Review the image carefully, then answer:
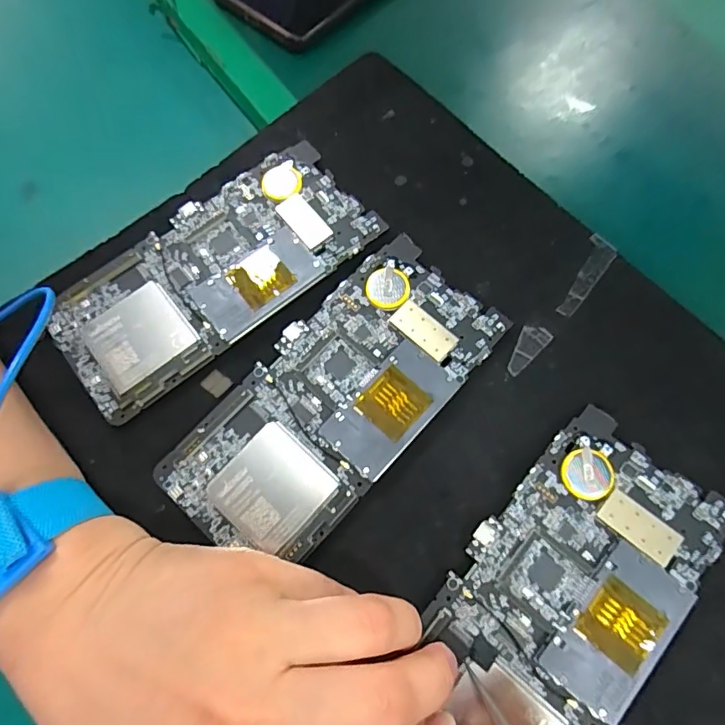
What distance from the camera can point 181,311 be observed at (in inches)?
9.44

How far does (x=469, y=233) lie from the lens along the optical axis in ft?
0.821

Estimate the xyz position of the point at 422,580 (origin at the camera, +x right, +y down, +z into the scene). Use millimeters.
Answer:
(24, 88, 206)

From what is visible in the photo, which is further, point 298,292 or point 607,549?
point 298,292

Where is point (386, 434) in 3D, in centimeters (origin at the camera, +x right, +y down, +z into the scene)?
(1.0, 3.0, 21.6)

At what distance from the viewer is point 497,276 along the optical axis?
0.801ft

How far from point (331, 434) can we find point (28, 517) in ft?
0.360

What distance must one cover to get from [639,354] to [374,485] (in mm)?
130

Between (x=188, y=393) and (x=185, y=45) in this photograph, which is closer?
(x=188, y=393)

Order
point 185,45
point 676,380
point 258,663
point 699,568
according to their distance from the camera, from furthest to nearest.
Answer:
point 185,45
point 676,380
point 699,568
point 258,663

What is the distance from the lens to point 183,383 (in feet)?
0.760

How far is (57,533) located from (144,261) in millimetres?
131

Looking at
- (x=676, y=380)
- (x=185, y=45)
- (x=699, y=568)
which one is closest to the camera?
(x=699, y=568)

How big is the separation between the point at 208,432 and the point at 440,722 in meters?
0.141

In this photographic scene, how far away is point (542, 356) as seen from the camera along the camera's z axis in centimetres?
23.2

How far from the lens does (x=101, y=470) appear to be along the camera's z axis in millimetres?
221

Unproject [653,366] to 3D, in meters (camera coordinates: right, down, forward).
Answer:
(0.127, 0.002, 0.224)

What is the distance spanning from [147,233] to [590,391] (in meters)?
0.221

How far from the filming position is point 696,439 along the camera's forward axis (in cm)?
21.6

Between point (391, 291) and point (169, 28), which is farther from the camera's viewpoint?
point (169, 28)

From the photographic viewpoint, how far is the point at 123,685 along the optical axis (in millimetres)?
149

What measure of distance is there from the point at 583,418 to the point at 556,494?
0.034 metres

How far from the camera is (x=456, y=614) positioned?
0.199m
